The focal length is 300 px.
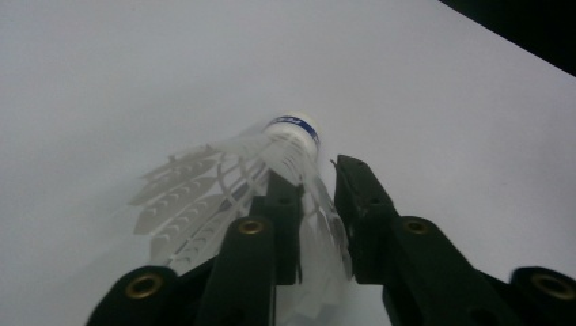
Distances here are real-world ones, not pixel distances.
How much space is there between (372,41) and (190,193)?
194 millimetres

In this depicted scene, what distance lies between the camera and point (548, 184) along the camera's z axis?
0.176 metres

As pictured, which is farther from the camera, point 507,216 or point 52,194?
point 507,216

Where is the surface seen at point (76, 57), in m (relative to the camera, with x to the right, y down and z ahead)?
(-0.108, -0.054, 0.150)

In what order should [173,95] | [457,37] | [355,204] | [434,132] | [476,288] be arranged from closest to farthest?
[476,288] → [355,204] → [173,95] → [434,132] → [457,37]

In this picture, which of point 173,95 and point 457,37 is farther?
point 457,37

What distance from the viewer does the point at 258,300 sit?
0.166 ft

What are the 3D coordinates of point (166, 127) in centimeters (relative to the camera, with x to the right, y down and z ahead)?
(-5.7, -1.7, 13.8)

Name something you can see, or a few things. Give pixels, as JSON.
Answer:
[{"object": "shuttlecock", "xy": [272, 156]}]

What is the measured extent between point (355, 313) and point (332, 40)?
181 mm

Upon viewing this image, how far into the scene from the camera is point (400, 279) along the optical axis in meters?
0.062

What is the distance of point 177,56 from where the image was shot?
0.168 meters

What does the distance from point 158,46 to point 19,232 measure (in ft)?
0.380

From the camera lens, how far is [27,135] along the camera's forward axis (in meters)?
0.120

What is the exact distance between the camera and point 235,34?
19.3cm

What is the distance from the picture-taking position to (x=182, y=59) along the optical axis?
0.168 metres

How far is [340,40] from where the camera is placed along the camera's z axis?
0.717 ft

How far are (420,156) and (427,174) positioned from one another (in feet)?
0.039
